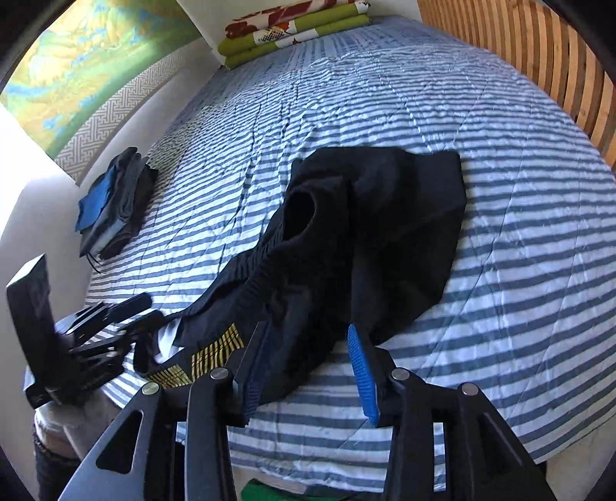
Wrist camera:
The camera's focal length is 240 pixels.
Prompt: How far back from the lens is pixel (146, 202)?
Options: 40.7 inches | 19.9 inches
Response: 19.9 inches

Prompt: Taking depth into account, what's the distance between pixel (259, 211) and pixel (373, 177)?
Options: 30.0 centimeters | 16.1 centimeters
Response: 16.1 centimeters

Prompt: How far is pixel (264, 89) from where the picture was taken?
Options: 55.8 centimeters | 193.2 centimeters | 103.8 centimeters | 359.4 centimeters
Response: 55.8 centimeters

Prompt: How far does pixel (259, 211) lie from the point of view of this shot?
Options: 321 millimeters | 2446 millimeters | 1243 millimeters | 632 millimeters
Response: 321 millimeters

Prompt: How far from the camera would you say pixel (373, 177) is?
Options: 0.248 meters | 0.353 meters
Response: 0.248 meters

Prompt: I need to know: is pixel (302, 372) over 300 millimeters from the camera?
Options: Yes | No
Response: No

